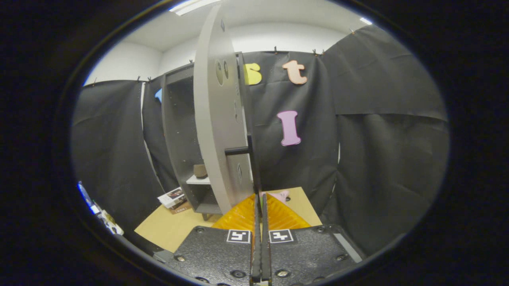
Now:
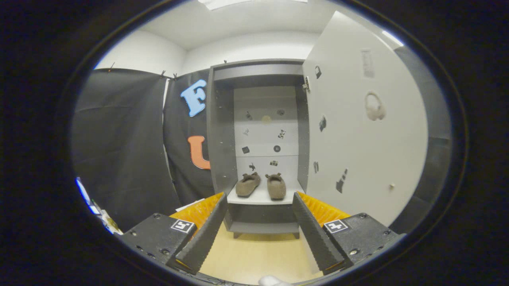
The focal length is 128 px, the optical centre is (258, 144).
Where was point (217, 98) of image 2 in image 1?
[172, 98]
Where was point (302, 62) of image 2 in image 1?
[237, 54]
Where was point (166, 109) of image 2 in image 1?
[144, 110]
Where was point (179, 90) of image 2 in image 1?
[153, 92]
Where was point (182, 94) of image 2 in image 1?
[156, 95]
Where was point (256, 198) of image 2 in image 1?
[208, 179]
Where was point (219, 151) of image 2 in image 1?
[177, 140]
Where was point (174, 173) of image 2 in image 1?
[157, 166]
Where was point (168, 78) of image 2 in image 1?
[143, 82]
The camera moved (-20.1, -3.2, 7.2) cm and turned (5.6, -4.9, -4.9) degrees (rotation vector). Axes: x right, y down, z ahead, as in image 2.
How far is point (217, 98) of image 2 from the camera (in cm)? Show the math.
Same point in image 1: (172, 98)
Lens distortion: too large to triangulate
Depth ≈ 50.1 cm
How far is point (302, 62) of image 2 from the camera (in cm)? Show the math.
Same point in image 1: (237, 54)
Lens distortion: too large to triangulate
Depth ≈ 39.9 cm
